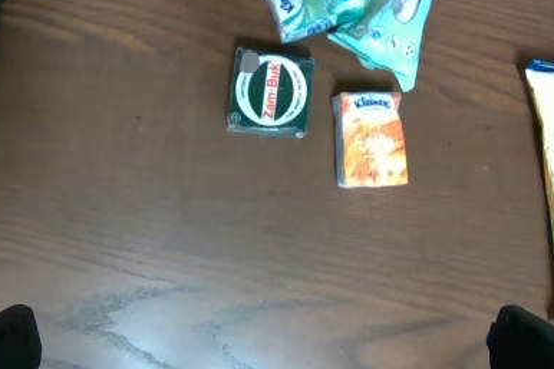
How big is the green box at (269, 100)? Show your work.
Actual span: about 6.3 cm
Edges: (265, 133), (275, 54)
Apparent span = sqrt((275 - 265)^2 + (133 - 54)^2) = 80 px
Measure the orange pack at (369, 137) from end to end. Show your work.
Actual span: about 7.2 cm
Edges: (367, 92), (373, 185)
Apparent span = sqrt((373 - 367)^2 + (185 - 92)^2) = 93 px
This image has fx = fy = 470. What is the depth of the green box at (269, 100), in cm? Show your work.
Depth = focal length * actual span / apparent span = 470 * 6.3 / 80 = 37.0 cm
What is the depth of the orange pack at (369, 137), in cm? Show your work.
Depth = focal length * actual span / apparent span = 470 * 7.2 / 93 = 36.4 cm
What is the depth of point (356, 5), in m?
0.360
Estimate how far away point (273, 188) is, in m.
0.381
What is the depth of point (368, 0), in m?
0.372
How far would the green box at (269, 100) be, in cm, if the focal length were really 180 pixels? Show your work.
Depth = focal length * actual span / apparent span = 180 * 6.3 / 80 = 14.2 cm
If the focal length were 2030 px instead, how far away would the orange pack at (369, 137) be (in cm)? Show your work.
Depth = focal length * actual span / apparent span = 2030 * 7.2 / 93 = 157.2 cm
